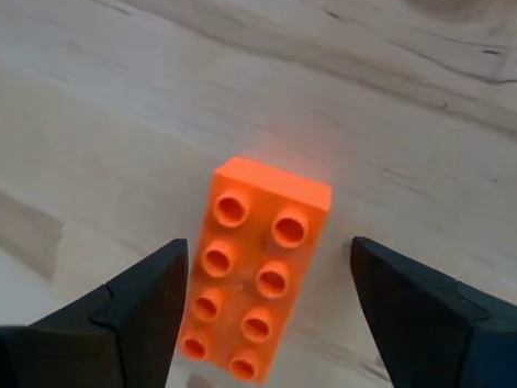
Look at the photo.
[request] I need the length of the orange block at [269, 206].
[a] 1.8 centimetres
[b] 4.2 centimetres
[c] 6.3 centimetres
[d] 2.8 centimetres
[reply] c
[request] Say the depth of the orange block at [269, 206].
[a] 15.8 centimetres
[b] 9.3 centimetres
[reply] b
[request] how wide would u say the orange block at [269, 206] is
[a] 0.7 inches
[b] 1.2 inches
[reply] b
